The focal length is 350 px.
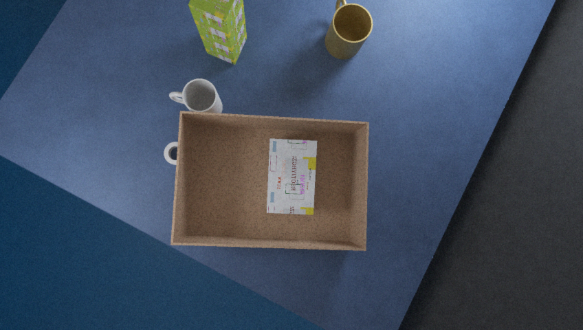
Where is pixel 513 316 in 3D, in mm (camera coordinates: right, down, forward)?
(387, 264, 618)

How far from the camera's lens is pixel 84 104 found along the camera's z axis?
31.58 inches

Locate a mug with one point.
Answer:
[348, 27]

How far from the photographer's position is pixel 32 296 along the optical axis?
1498mm

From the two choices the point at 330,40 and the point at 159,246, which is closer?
the point at 330,40

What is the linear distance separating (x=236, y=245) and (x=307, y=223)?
0.644 feet

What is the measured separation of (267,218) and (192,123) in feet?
0.900

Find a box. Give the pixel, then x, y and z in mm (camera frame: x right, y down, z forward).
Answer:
(221,27), at (-131, -256, 659)

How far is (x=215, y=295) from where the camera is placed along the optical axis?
1.557 metres

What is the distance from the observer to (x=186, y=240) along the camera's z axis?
71.7cm

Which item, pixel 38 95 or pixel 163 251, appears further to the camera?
pixel 163 251

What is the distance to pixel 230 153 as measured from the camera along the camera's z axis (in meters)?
0.816

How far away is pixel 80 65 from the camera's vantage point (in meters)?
0.809

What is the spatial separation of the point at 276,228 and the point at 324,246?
143mm

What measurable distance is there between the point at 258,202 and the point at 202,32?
38.1 cm

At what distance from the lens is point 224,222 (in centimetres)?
80.2

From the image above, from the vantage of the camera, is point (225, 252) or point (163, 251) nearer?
point (225, 252)

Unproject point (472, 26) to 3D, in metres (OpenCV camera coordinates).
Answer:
(0.457, -0.349, 0.895)

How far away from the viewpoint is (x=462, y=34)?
891 mm
